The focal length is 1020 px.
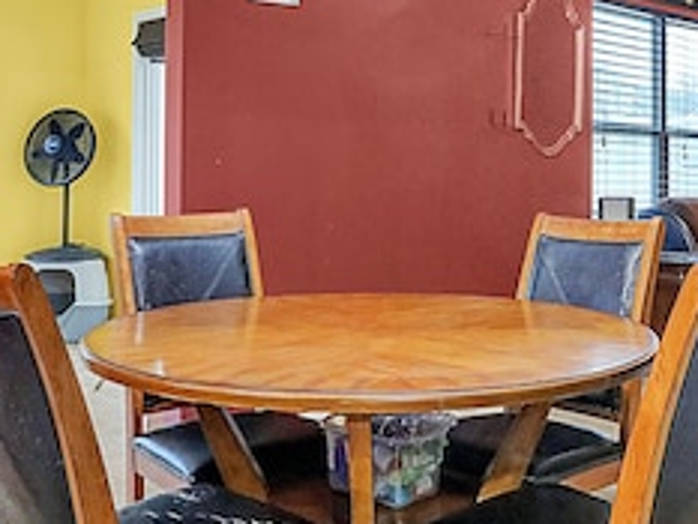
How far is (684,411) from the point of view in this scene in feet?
4.60

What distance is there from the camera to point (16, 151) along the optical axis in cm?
613

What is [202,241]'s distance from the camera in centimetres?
271

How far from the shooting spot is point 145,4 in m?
5.79

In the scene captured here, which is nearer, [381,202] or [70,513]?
[70,513]

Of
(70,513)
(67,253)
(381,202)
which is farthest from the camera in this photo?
(67,253)

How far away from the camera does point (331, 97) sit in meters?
3.99

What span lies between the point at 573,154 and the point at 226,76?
2.20m

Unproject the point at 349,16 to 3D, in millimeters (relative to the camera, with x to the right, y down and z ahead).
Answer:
(3, -994, 4024)

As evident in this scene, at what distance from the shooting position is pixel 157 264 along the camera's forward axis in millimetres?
2613

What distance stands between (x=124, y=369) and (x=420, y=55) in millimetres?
2896

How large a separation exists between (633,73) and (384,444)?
421 centimetres

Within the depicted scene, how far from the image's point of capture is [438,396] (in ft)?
4.98

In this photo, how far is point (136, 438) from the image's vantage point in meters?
2.54

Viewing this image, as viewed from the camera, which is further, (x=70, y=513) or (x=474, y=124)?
(x=474, y=124)

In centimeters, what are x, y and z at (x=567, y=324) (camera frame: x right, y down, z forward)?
(45, 12, 208)

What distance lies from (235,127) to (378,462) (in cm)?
188

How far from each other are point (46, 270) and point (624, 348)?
14.8 ft

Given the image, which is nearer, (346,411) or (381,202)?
(346,411)

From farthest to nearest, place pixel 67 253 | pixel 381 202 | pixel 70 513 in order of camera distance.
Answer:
pixel 67 253, pixel 381 202, pixel 70 513

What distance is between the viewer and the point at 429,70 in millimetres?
4352

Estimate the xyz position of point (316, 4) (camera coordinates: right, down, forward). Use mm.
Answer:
(-126, -1009, 3898)

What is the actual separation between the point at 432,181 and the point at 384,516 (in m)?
2.45
